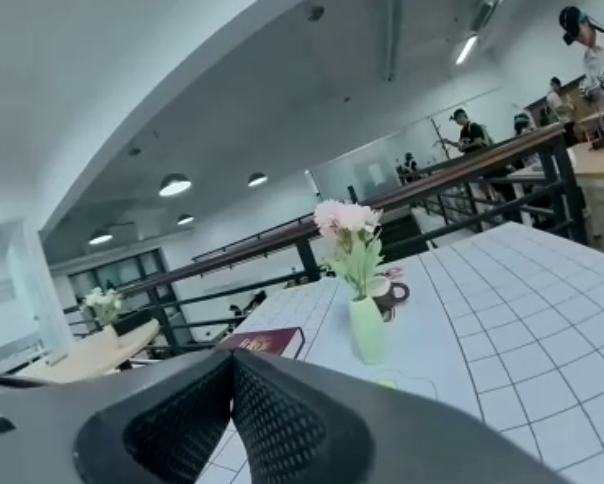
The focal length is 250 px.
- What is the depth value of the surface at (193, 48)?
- about 42.0 inches
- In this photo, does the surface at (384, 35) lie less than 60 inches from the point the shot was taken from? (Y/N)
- N
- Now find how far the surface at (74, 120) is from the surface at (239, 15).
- about 71.9 inches
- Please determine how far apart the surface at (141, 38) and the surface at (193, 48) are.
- about 22.2 inches
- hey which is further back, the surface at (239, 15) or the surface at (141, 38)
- the surface at (141, 38)
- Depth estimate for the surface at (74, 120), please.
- about 57.6 inches
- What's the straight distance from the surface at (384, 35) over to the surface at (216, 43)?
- about 151.0 inches
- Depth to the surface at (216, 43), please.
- about 43.3 inches
